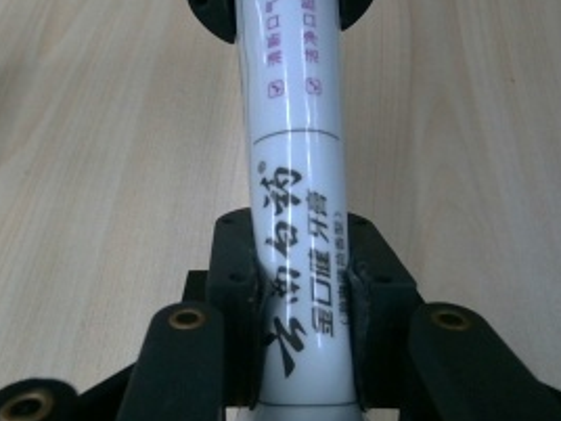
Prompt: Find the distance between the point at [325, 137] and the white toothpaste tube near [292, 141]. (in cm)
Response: My estimate is 0.7 centimeters.

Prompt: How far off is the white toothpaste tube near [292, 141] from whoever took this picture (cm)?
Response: Close to 8.5 centimeters.

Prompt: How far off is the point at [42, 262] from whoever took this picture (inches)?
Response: The camera is 6.8 inches from the point at [42, 262].

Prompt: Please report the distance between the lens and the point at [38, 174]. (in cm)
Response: Estimated at 19.1 centimeters.

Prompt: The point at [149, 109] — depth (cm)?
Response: That's 19.9 centimeters.

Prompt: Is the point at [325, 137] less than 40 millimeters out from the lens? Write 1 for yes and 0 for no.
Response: 0

